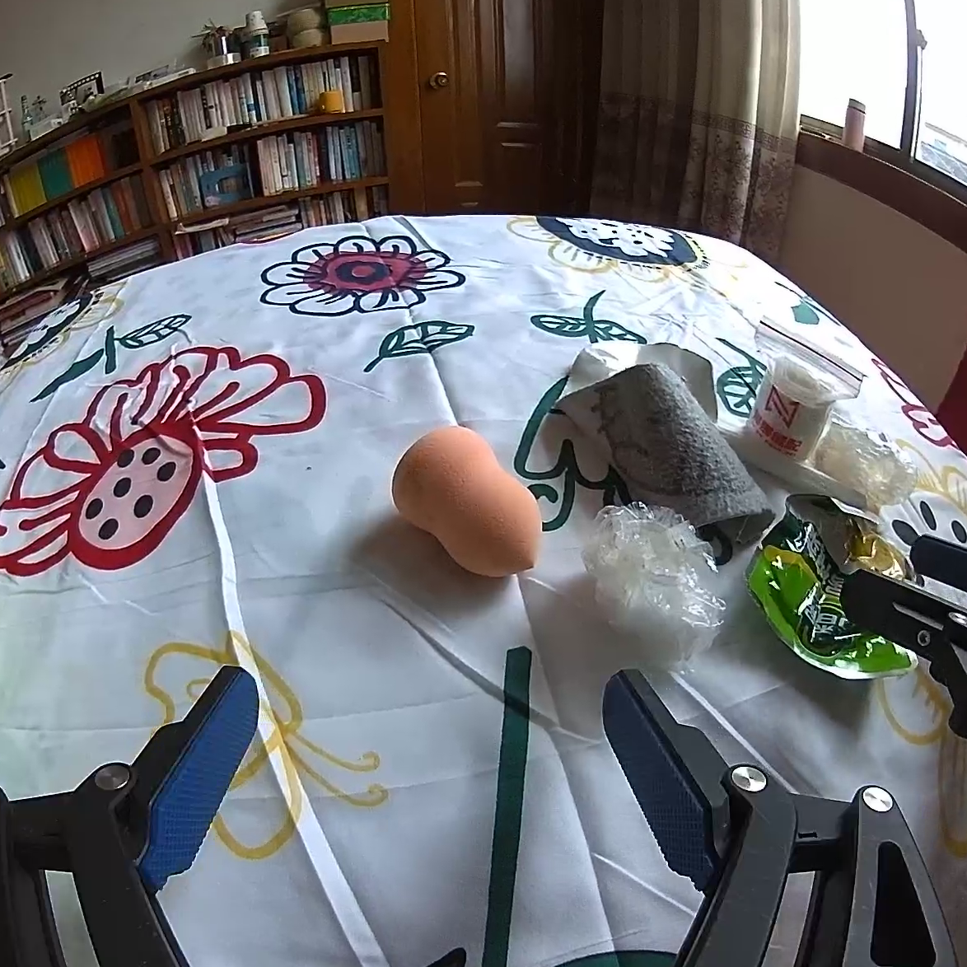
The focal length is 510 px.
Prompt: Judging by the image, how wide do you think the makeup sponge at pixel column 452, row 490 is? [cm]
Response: To grasp the makeup sponge at pixel column 452, row 490, the gripper must open about 3.2 centimeters.

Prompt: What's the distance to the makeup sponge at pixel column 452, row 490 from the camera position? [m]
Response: The camera is separated from the makeup sponge at pixel column 452, row 490 by 0.159 meters.

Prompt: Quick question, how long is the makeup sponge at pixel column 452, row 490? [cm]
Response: The true length of the makeup sponge at pixel column 452, row 490, not its pixel size, is 5.5 centimeters.

